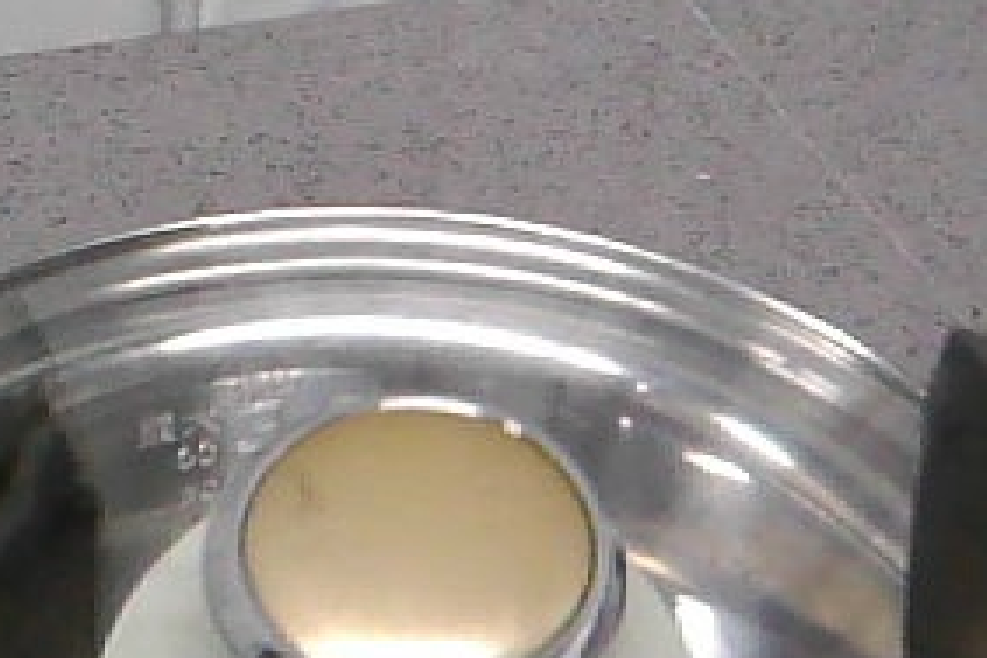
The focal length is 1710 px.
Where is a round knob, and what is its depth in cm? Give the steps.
Position in the image: (414, 572)
Opposite edges: (215, 616), (617, 616)
Size in pixels = 617 − 215 = 402 px
Real size ≈ 4.1 cm
Depth = focal length × real size / size in pixels = 1710 × 4.1 / 402 = 17.4 cm
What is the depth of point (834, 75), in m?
0.622
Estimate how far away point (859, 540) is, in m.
0.283
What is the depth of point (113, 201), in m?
0.518
